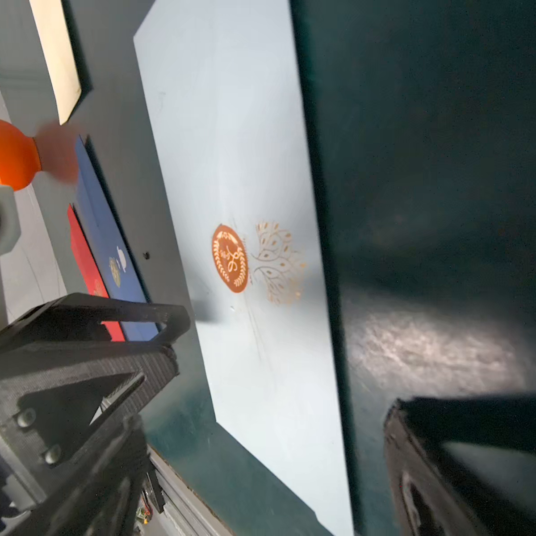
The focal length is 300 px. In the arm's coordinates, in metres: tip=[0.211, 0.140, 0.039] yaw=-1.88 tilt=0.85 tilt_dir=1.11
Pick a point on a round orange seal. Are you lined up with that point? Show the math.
Round orange seal: at (229, 250)
Going straight down, the gripper lands at: (325, 384)
Error right in the image ≈ -0.057 m
Error up in the image ≈ 0.037 m
Image right, in the arm's axes = (cos(yaw), sin(yaw)) = (cos(-1.88), sin(-1.88)) = (-0.304, -0.953)
Image up, in the arm's axes = (-sin(yaw), cos(yaw)) = (0.953, -0.304)
Move = error right · image right + error up · image up = -0.057 · (-0.304, -0.953) + 0.037 · (0.953, -0.304) = (0.053, 0.043) m
Goal = tip + move = (0.211, 0.140) + (0.053, 0.043) = (0.264, 0.183) m
Distance to move = √(0.053² + 0.043²) = 0.068 m
Lined up (within 0.02 m)? 0.068 ≥ 0.02, so no
